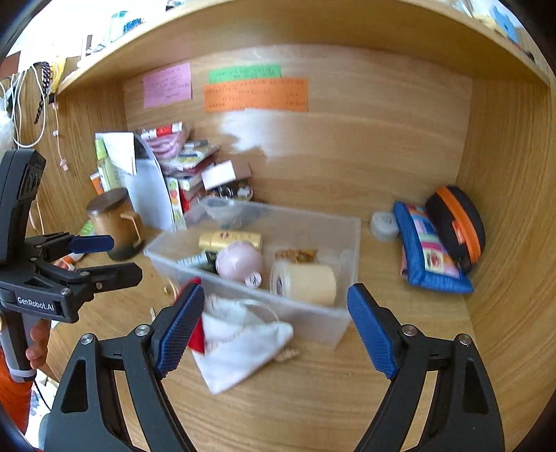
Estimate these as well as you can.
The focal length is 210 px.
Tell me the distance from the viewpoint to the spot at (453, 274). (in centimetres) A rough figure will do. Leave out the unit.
23

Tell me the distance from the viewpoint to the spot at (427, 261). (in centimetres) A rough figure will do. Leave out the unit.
24

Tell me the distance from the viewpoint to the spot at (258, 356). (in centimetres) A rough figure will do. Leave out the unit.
18

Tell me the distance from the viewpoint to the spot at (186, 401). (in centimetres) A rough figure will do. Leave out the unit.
16

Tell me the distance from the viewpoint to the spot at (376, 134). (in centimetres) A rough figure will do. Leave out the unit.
33

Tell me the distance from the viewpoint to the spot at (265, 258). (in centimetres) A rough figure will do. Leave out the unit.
34

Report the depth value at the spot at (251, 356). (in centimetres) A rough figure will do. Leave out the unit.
18

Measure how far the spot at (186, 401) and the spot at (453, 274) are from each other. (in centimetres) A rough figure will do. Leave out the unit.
38

